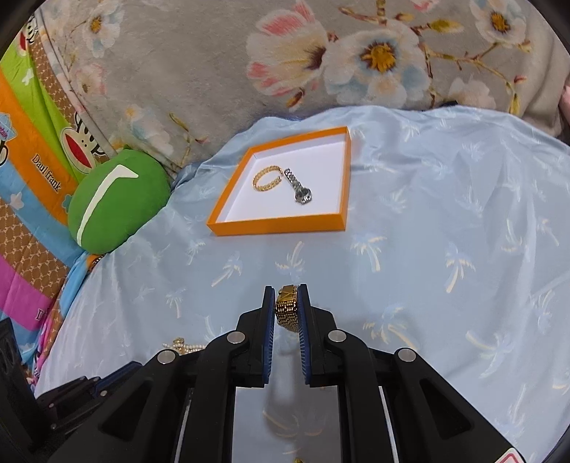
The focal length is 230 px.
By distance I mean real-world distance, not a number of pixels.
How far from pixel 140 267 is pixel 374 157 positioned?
465 mm

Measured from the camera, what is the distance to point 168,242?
389 millimetres

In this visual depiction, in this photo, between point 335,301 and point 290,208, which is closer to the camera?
point 335,301

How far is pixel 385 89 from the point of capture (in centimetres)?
35.5

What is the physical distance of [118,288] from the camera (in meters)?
0.344

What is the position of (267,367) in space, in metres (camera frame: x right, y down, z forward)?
(-0.006, 0.047, 0.069)

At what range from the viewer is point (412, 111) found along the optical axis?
0.351 metres

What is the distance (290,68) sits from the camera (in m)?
0.357

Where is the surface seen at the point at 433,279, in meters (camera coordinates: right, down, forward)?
(0.141, 0.044, 0.178)

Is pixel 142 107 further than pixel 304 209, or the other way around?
pixel 142 107

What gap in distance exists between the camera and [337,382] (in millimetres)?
64

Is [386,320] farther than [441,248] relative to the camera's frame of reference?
No

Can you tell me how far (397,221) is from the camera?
24.2cm

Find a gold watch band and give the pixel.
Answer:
(287, 310)

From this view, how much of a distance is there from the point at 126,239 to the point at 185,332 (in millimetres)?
418

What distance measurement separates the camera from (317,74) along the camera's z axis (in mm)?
362

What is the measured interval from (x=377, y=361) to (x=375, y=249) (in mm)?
178

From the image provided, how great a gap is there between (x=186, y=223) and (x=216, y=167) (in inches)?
6.59
